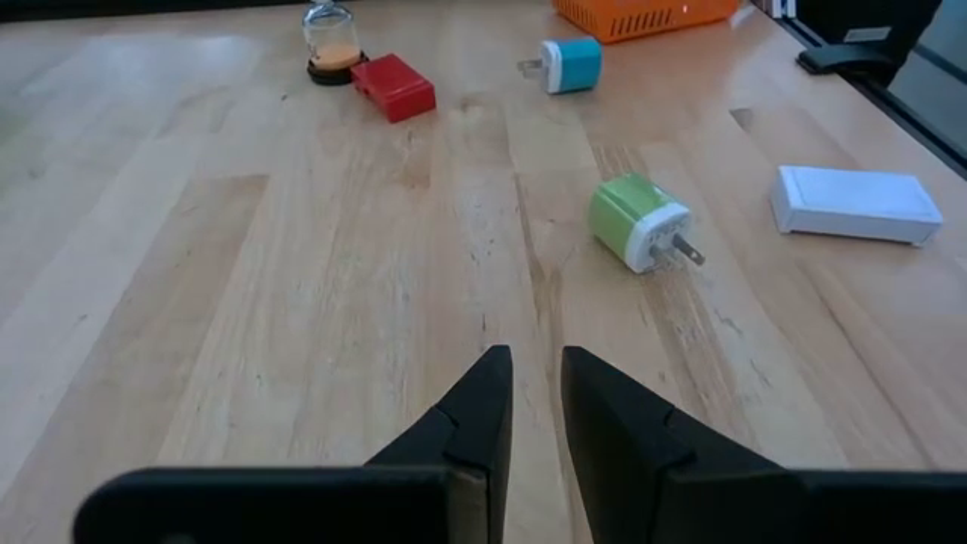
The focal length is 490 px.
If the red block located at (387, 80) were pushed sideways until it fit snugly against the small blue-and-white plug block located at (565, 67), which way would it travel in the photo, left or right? right
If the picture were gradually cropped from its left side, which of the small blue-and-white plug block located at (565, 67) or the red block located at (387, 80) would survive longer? the small blue-and-white plug block
